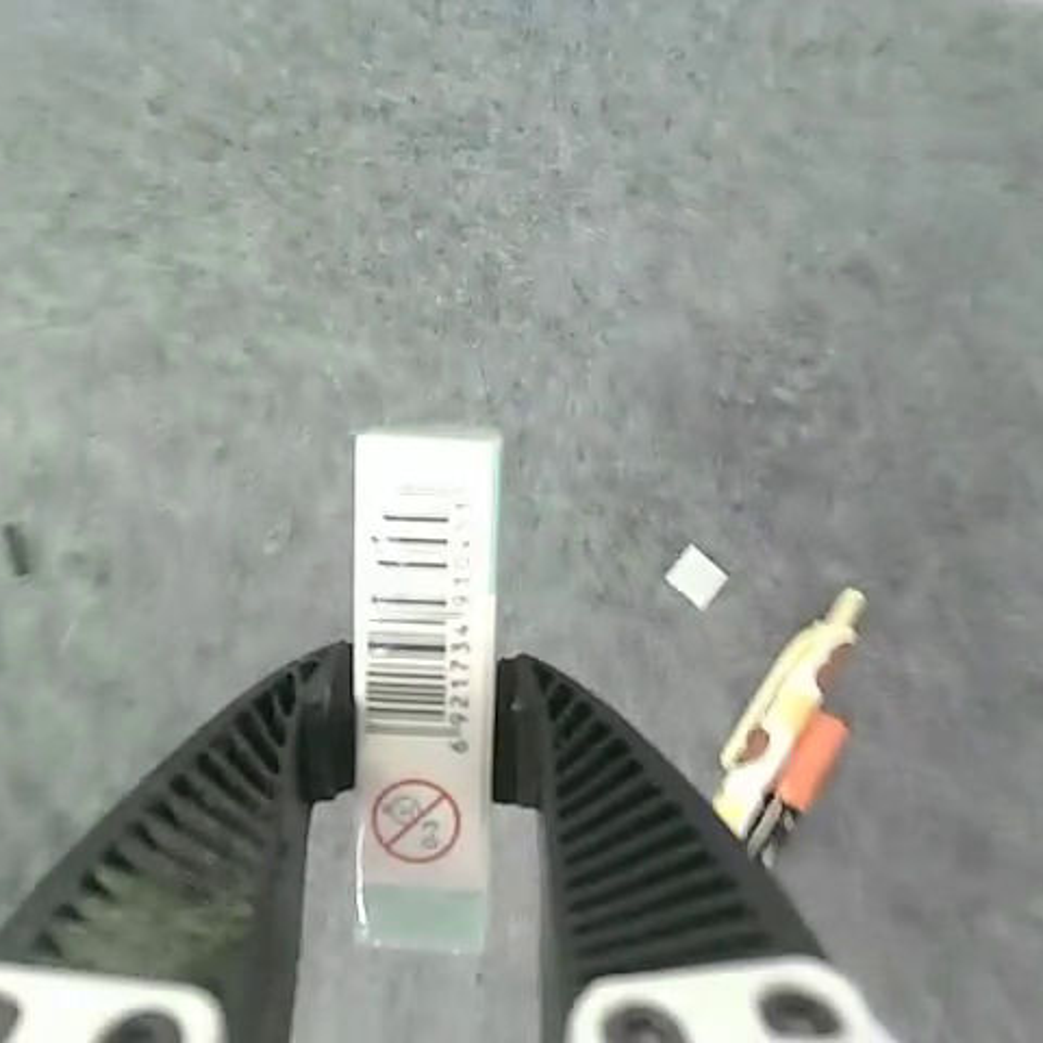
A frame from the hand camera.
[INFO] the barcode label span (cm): 3.2
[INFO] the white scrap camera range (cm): 26.5
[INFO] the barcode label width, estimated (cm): 1.2
